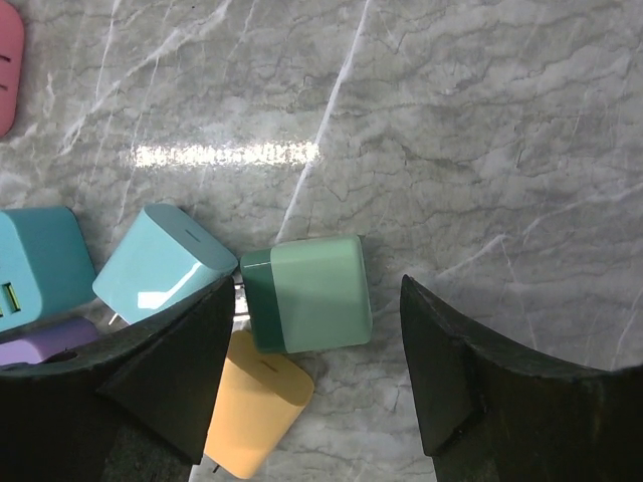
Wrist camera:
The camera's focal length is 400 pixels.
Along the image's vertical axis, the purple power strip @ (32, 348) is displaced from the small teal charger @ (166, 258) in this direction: down.
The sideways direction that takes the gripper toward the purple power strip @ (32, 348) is left.
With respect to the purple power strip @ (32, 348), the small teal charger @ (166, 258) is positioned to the right in the frame.
